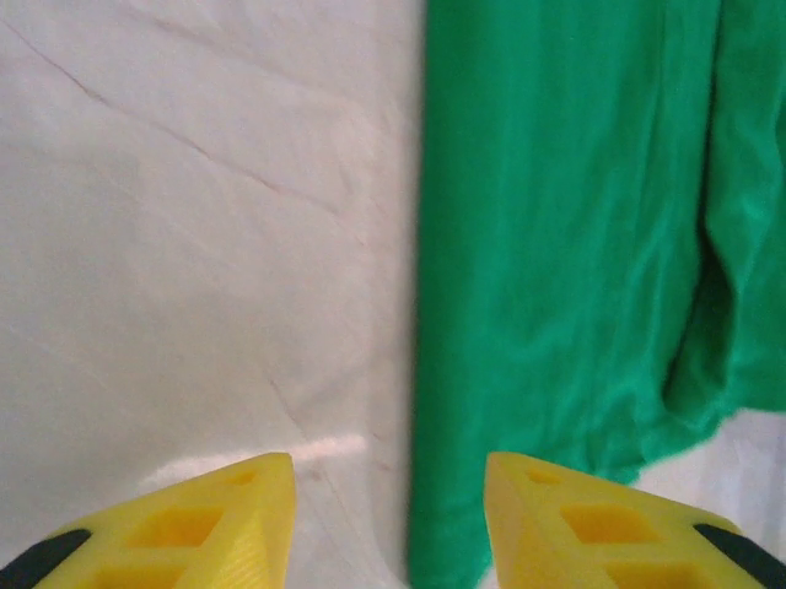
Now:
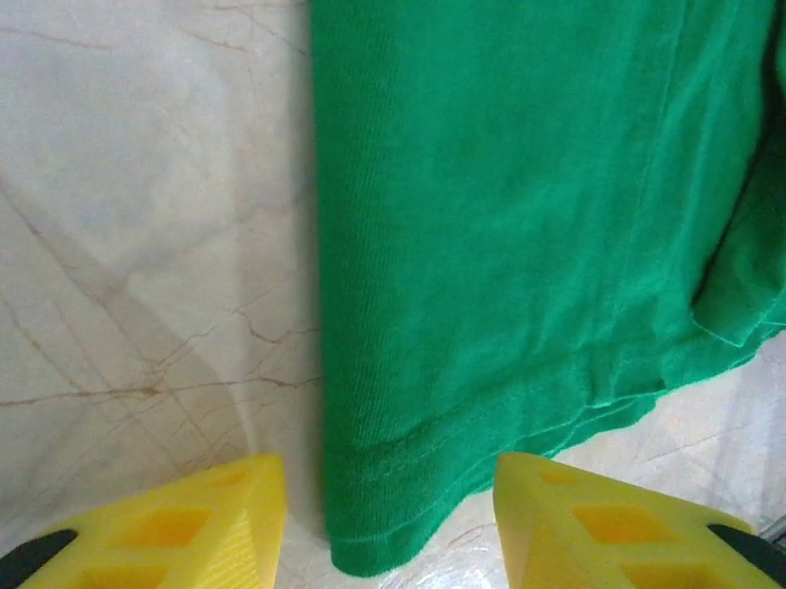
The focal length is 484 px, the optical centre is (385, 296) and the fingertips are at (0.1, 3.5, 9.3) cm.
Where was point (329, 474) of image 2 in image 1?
[417, 533]
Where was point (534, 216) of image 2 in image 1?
[546, 346]
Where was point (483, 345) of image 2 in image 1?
[515, 438]
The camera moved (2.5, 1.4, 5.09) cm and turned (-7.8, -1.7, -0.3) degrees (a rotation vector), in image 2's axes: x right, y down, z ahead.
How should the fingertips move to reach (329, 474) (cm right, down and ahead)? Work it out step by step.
Same point in image 1: (417, 533)
Lens distortion: small
Corrected for the turn = (417, 533) rotated by (7.8, 1.7, 0.3) degrees = (428, 457)
Disparity in x = 428 - 329 = 99 px
Pixels from centre = 428 - 385 = 43 px
Depth = (focal length × move right - pixels from centre × move ahead) / disparity = (484 × 2.5 - 43 × 5.09) / 99 = (1210 - 218.87) / 99 = 991.13 / 99 = 10.0 cm
Right of the camera = (x - centre x) × depth / focal length = (329 - 385) × 10.0 / 484 = -1.2 cm
Down from the camera = (y - centre y) × depth / focal length = (474 - 296) × 10.0 / 484 = 3.7 cm
From the fingertips = (right, down, depth) - fingertips = (-1.2, 3.7, 10.0) - (0.1, 3.5, 9.3) = (-1.3, 0.2, 0.7) cm
Between the fingers? maybe
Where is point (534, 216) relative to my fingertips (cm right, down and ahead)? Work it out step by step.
Same point in image 1: (546, 346)
Lens distortion: small
Corrected for the turn = (546, 346) rotated by (7.8, 1.7, 0.3) degrees = (561, 281)
Disparity in y = 281 - 216 = 65 px
Pixels from centre = 281 - 296 = -15 px
Depth = (focal length × move down - pixels from centre × move ahead) / disparity = (484 × 1.4 - (-15) × 5.09) / 65 = (677.6 - (-76.35)) / 65 = 753.95 / 65 = 11.6 cm
Right of the camera = (x - centre x) × depth / focal length = (534 - 385) × 11.6 / 484 = 3.6 cm
Down from the camera = (y - centre y) × depth / focal length = (216 - 296) × 11.6 / 484 = -1.9 cm
From the fingertips = (right, down, depth) - fingertips = (3.6, -1.9, 11.6) - (0.1, 3.5, 9.3) = (3.5, -5.4, 2.3) cm
Between the fingers? no
